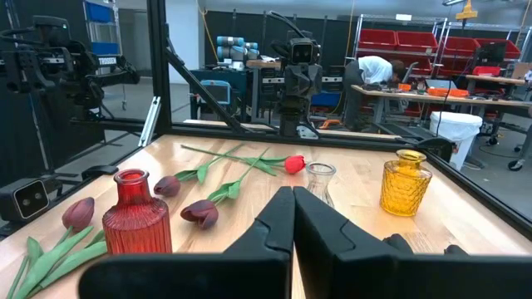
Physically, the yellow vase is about 11cm in length.
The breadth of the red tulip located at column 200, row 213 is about 4cm.
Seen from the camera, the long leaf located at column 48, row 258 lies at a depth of 29cm.
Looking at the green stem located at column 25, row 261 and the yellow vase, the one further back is the yellow vase.
